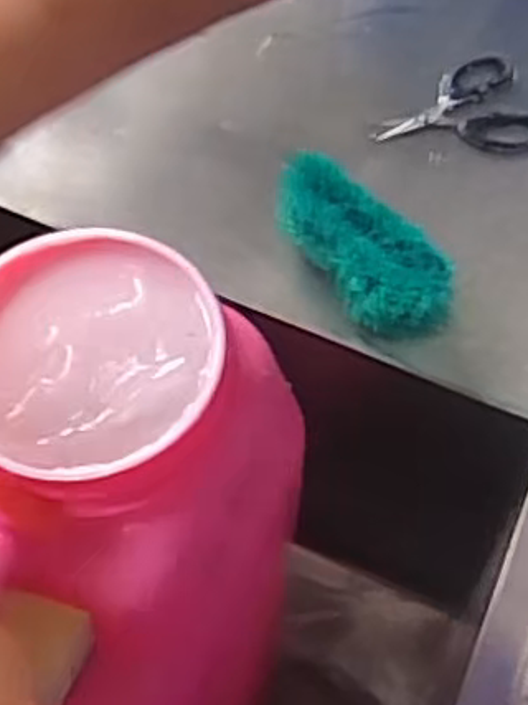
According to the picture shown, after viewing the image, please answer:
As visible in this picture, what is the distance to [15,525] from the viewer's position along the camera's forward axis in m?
0.410

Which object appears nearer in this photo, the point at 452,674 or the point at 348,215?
the point at 348,215

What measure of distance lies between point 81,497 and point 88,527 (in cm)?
1.5

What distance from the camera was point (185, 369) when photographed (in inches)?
16.70

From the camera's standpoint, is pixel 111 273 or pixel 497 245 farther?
pixel 497 245

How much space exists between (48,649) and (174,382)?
4.31 inches

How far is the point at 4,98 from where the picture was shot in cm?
34.0

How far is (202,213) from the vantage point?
0.640 metres

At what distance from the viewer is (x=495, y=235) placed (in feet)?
2.087

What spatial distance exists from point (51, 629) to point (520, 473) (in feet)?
1.554

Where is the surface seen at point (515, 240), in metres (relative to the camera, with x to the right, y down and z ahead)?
(0.153, -0.069, 0.635)

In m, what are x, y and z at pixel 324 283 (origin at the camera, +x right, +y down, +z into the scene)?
(0.035, -0.041, 0.617)

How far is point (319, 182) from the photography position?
607 mm

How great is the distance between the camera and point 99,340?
0.432 meters

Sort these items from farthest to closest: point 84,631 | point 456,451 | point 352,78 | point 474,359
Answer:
point 456,451 > point 352,78 > point 474,359 > point 84,631

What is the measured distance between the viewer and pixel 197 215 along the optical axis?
640 mm

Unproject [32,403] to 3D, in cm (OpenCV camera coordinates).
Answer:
(-9.0, 1.9, 41.8)

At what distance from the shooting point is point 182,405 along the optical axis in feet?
1.368

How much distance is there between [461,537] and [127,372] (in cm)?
46.0

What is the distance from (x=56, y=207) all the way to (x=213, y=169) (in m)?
0.097

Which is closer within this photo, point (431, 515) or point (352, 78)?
point (352, 78)

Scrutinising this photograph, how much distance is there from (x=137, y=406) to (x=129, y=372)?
0.052 feet

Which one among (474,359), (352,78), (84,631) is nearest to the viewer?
(84,631)
